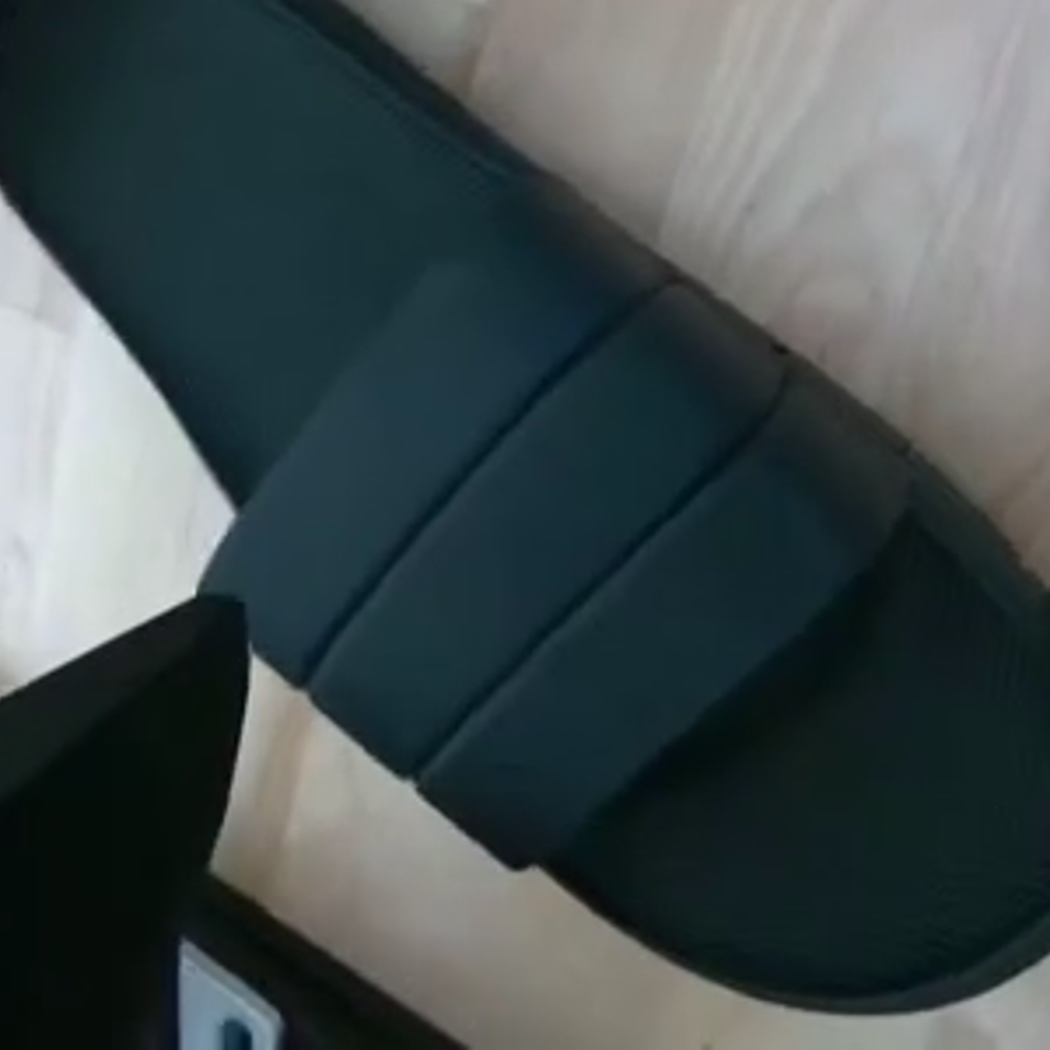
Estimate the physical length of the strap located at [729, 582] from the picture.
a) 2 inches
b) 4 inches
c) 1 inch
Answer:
b
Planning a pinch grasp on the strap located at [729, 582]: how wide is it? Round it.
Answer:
1 inch
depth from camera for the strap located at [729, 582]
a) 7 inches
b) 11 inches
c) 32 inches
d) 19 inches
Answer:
a
